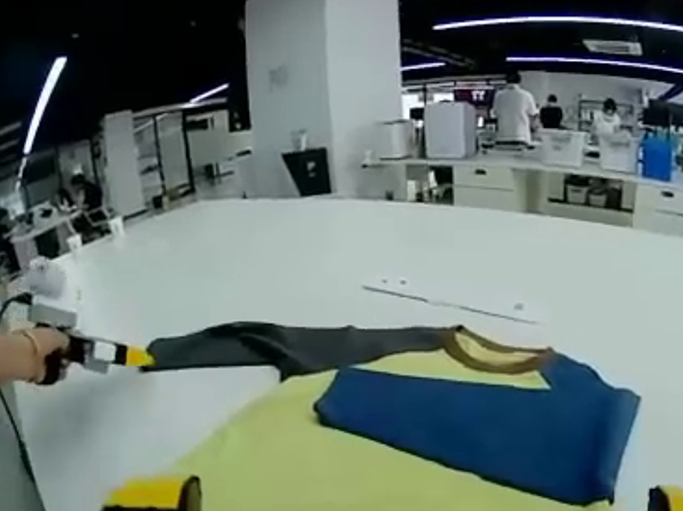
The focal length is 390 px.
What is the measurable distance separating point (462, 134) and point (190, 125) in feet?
17.877

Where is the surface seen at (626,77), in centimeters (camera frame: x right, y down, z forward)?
(453.6, -326.1, 483.7)

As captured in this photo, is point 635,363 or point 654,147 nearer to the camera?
point 635,363

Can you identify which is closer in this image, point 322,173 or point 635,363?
point 635,363

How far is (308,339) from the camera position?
51.5cm

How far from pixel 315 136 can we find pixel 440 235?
2.343 metres

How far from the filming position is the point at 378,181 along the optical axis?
325.7 cm

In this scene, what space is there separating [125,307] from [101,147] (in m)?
5.997

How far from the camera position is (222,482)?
0.293m

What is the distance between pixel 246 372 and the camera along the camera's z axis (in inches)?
18.18

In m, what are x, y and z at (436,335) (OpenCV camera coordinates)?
(0.118, 0.100, 0.472)

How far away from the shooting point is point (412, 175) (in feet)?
10.927

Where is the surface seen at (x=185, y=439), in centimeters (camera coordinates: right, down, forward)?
(-17.1, 18.2, 35.3)

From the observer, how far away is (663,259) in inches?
24.28

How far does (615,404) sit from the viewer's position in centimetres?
28.1

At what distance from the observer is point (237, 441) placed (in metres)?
0.342

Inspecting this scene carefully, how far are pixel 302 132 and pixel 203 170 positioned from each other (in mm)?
3881

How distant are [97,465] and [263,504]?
211 mm

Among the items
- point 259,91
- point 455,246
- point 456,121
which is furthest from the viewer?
point 259,91

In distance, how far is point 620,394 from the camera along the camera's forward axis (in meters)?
0.291

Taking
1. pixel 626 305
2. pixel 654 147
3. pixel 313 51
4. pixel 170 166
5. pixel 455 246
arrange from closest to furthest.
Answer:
1. pixel 626 305
2. pixel 455 246
3. pixel 654 147
4. pixel 313 51
5. pixel 170 166

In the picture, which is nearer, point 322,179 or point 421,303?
point 421,303

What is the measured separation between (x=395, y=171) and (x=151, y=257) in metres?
2.404
